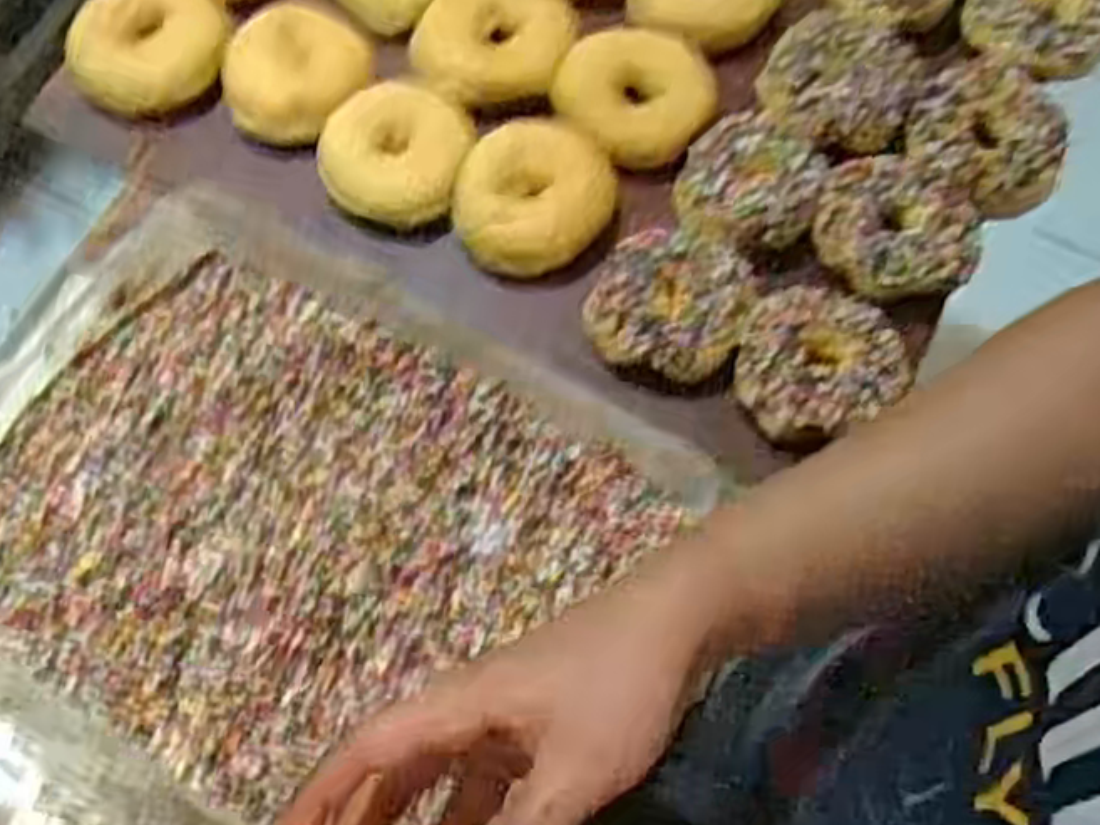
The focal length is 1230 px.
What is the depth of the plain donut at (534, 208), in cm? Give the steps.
Endpoints: (451, 199), (617, 199)
True size ≈ 10.0 cm
Size in pixels = 617 - 451 = 166 px
Depth = focal length * true size / size in pixels = 1230 * 10.0 / 166 = 74.1 cm
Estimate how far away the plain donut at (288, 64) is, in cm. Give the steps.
Endpoints: (344, 18), (242, 133)
True size ≈ 9.7 cm
Size in pixels = sqrt((344 - 242)^2 + (133 - 18)^2) = 154 px
Depth = focal length * true size / size in pixels = 1230 * 9.7 / 154 = 77.5 cm
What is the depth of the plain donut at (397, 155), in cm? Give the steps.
Endpoints: (419, 85), (365, 221)
True size ≈ 9.0 cm
Size in pixels = sqrt((419 - 365)^2 + (221 - 85)^2) = 146 px
Depth = focal length * true size / size in pixels = 1230 * 9.0 / 146 = 75.8 cm
